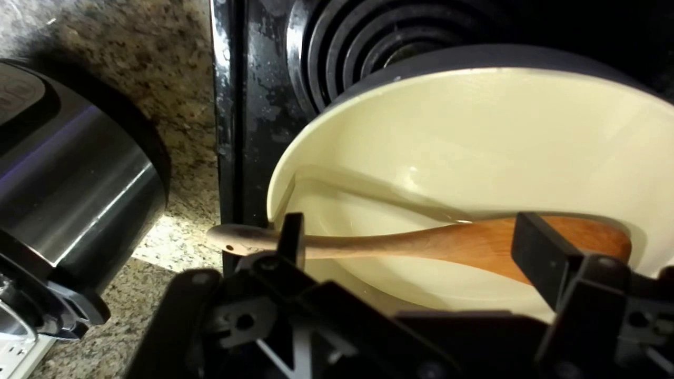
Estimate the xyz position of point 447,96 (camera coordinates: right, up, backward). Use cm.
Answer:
(6.1, 5.4, -22.0)

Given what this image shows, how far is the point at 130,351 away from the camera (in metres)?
0.58

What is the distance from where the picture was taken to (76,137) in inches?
13.55

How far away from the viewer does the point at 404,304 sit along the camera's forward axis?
0.39 meters

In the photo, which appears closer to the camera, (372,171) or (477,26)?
(477,26)

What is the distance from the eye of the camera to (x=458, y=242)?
28.6cm

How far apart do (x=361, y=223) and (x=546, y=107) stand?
17.6 centimetres

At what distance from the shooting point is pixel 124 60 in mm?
373

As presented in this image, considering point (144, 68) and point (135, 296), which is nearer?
point (144, 68)

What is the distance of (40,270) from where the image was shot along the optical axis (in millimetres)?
303

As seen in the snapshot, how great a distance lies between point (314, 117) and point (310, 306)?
0.727ft

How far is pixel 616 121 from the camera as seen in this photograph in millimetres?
201

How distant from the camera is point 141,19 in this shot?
336mm

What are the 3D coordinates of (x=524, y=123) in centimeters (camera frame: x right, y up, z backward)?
(10.7, 3.9, -22.4)

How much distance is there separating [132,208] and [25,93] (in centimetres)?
13.2

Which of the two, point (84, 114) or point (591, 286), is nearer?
point (591, 286)

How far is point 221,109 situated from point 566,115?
23.8cm

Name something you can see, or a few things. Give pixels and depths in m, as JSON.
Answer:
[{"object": "spatula", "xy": [463, 242], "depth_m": 0.285}, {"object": "steel pot", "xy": [100, 173], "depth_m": 0.356}]
